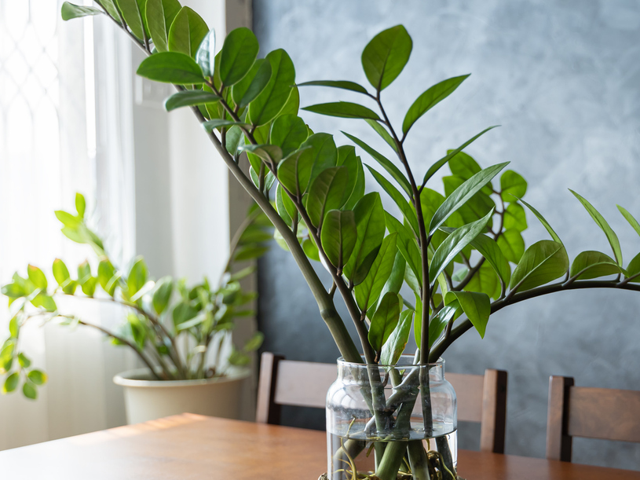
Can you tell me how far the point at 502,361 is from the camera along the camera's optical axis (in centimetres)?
221

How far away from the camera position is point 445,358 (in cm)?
234

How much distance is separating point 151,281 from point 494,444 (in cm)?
125

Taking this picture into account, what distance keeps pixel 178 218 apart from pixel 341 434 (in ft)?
6.43

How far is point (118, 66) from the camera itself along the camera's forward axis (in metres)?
2.43

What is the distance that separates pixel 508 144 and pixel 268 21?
39.9 inches

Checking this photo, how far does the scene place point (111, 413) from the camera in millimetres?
2374

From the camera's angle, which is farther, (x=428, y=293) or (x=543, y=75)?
(x=543, y=75)

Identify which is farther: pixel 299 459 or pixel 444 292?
pixel 299 459

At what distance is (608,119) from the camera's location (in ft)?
6.66

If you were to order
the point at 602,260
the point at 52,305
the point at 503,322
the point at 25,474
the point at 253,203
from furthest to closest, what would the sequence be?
1. the point at 253,203
2. the point at 503,322
3. the point at 52,305
4. the point at 25,474
5. the point at 602,260

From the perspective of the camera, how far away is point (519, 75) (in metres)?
2.17

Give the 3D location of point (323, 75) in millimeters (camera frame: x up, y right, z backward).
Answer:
(559, 12, -2554)

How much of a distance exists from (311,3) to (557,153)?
1021mm

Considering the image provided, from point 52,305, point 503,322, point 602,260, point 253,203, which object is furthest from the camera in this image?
point 253,203

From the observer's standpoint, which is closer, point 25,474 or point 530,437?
point 25,474

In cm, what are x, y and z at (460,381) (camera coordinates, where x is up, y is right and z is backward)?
(-25, 25, -130)

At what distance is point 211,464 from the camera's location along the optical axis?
3.61ft

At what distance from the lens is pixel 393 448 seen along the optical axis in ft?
2.60

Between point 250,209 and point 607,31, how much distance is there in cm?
126

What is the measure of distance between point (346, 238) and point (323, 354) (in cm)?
181

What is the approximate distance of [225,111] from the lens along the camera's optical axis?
81cm

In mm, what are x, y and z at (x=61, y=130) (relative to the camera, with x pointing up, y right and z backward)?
(317, -749, -2226)
